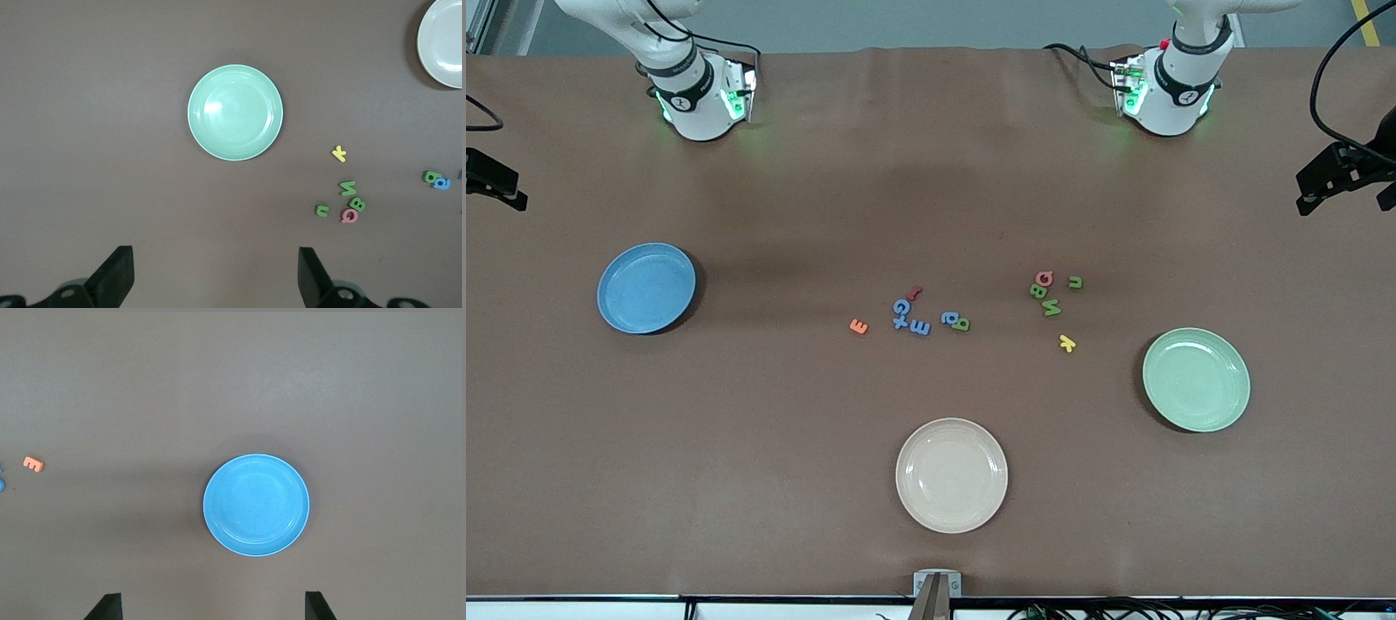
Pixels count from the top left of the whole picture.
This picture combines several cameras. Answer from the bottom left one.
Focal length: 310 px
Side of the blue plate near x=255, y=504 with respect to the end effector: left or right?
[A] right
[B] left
[A]
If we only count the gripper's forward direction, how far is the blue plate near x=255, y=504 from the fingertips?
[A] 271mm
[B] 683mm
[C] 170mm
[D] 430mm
[D]
